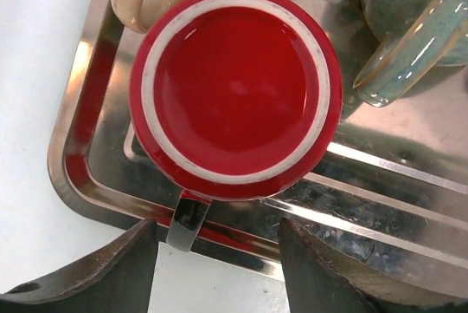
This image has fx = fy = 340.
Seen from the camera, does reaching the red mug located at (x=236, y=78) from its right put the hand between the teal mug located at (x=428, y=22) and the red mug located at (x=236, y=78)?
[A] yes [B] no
A
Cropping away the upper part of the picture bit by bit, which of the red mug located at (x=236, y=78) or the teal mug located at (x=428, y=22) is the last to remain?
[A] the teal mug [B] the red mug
B
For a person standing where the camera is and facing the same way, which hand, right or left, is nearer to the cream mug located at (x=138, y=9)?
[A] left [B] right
A
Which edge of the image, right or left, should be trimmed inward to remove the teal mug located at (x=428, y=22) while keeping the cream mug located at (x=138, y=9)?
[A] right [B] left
A
